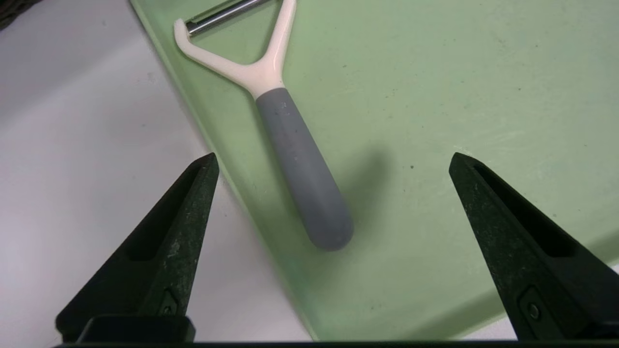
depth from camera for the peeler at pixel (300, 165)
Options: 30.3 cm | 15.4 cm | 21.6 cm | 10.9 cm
15.4 cm
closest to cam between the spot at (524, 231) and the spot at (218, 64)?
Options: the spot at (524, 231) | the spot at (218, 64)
the spot at (524, 231)
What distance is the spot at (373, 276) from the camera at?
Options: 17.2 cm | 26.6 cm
17.2 cm
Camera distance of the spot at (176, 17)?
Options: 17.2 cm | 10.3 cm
17.2 cm
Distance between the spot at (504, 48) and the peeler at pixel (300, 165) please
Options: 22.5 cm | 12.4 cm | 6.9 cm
12.4 cm
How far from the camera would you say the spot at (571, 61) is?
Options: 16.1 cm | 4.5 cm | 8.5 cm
16.1 cm
